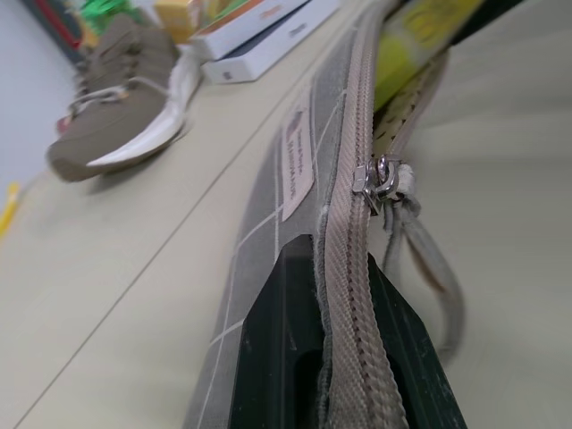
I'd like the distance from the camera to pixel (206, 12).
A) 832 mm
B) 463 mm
B
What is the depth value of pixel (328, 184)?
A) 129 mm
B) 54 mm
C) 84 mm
C
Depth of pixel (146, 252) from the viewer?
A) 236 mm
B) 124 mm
A
